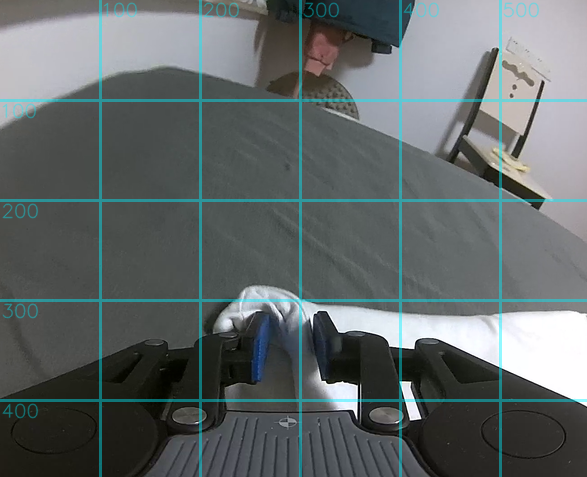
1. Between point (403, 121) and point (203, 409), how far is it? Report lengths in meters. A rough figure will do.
My estimate is 1.73 metres.
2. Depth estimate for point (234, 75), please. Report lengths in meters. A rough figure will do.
1.06 metres or so.
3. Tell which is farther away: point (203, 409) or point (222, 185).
Probably point (222, 185).
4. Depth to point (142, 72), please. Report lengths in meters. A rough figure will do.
About 0.44 metres from the camera.
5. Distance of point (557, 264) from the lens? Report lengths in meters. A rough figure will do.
It's roughly 0.41 metres from the lens.
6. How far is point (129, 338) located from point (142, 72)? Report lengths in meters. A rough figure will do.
It comes to 0.46 metres.
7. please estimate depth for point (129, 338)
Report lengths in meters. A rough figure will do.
Estimated at 0.13 metres.
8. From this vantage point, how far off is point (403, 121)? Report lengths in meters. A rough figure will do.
Roughly 1.57 metres.
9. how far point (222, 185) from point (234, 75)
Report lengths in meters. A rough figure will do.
Around 0.97 metres, point to point.
